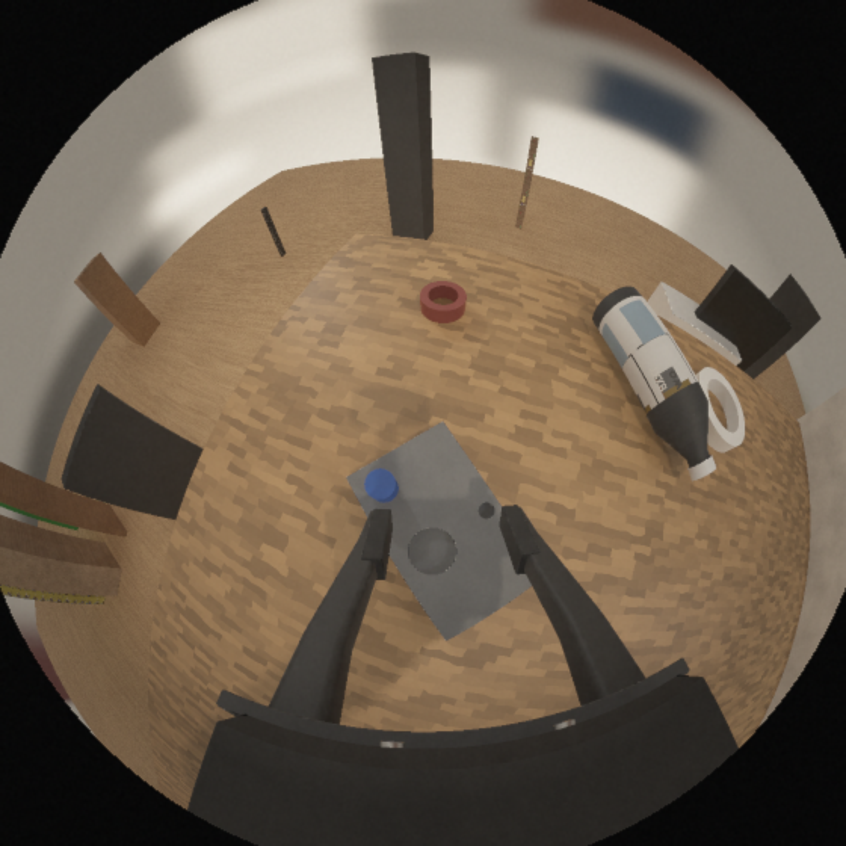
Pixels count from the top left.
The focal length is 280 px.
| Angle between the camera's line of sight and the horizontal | 67 degrees |
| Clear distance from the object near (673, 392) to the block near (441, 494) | 0.170 m |
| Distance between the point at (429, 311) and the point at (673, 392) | 0.251 m |
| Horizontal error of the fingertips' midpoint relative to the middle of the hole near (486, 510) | 0.032 m |
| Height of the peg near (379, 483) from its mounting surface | 0.017 m |
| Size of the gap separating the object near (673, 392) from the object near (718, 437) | 0.040 m |
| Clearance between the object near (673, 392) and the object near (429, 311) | 0.143 m |
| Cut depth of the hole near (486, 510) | 0.005 m |
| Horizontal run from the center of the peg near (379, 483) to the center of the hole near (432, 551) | 0.057 m |
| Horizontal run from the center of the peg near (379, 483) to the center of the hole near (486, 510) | 0.075 m |
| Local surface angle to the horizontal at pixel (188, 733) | 0 degrees |
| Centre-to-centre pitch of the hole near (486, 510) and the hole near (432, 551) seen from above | 0.048 m |
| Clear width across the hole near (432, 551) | 0.034 m |
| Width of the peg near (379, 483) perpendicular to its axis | 0.021 m |
